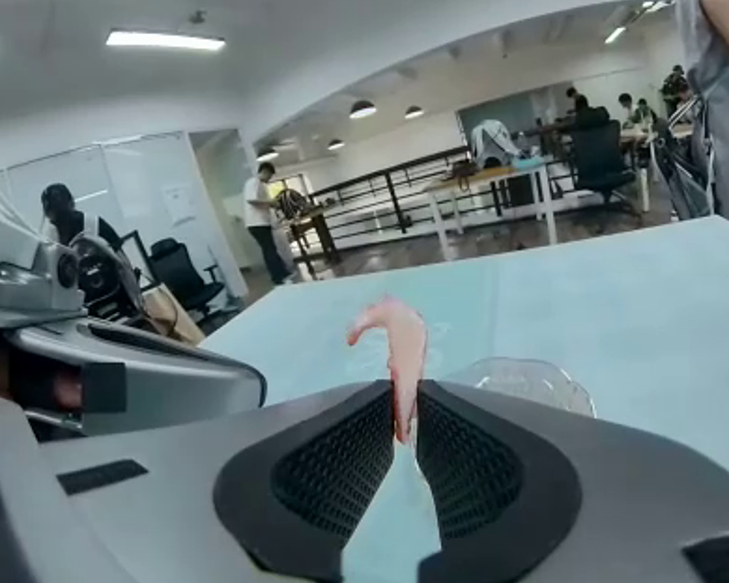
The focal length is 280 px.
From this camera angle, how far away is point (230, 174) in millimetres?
3799

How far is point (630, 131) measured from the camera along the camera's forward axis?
5.131ft

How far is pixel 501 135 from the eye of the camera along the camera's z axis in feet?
5.673

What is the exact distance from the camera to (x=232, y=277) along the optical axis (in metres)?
3.539

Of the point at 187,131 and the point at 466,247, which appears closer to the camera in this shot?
the point at 466,247

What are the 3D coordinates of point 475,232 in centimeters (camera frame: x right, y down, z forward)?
(113.1, -58.7, 269.5)

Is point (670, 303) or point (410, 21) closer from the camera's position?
point (670, 303)

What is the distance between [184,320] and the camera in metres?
2.331

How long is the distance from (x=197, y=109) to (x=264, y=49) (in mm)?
1167

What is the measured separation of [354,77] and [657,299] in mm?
3396

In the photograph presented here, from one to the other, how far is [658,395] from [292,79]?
405.6cm

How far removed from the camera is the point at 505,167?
5.770 feet

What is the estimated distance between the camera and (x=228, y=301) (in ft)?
11.416

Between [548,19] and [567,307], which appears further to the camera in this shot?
[548,19]

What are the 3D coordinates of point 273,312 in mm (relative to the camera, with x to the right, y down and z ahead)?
(-226, 56, 717)

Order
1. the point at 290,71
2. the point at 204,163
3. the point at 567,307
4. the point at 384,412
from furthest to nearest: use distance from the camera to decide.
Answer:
the point at 204,163
the point at 290,71
the point at 567,307
the point at 384,412

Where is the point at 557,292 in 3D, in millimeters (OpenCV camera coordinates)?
(281, 10, 358)

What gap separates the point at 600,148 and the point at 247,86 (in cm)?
438.3

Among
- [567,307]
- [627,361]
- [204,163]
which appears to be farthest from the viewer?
[204,163]

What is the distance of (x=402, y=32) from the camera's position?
2148mm

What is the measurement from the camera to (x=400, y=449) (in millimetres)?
263

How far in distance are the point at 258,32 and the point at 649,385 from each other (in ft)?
14.859

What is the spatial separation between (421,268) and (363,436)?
0.559 metres
